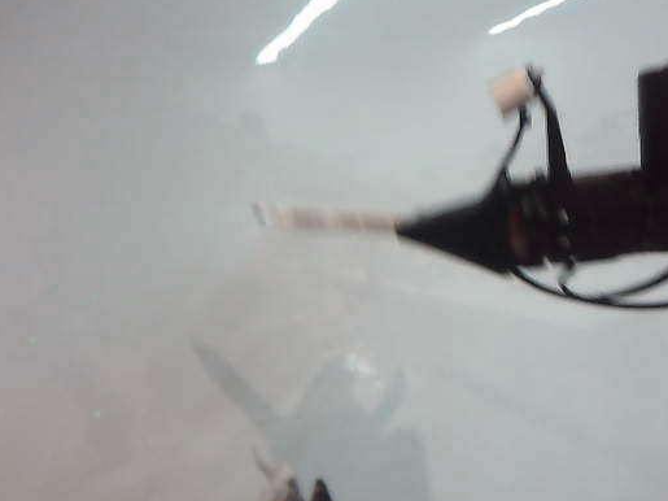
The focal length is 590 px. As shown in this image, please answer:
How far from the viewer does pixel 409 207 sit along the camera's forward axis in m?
0.623

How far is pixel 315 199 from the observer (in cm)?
58.7

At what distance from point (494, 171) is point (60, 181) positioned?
0.438 meters

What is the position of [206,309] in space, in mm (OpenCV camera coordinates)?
(-118, 55, 554)

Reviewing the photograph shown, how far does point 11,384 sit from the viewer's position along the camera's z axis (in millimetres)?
500

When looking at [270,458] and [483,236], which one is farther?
[270,458]

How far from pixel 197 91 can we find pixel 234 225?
12.5 centimetres

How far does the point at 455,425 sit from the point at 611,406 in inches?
9.02

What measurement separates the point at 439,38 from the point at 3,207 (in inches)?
17.54

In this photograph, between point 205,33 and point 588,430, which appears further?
point 588,430

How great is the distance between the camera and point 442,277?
63.9 cm

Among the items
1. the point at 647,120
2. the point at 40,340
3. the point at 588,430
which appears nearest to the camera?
the point at 647,120

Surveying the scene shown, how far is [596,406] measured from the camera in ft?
2.369

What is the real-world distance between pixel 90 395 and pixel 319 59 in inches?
14.81

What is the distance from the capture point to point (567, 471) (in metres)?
0.709

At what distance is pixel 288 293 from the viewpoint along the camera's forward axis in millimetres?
580

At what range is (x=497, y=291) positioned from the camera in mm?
665

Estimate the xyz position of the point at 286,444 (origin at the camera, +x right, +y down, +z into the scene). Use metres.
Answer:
(-0.048, 0.193, 0.584)

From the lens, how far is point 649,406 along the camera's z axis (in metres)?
0.753

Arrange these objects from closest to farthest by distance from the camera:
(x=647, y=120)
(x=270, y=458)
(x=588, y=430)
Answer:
(x=647, y=120)
(x=270, y=458)
(x=588, y=430)

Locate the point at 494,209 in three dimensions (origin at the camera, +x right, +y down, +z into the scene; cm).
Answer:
(10.2, -2.6, 36.9)

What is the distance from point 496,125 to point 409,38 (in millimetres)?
137

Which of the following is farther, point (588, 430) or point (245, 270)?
point (588, 430)
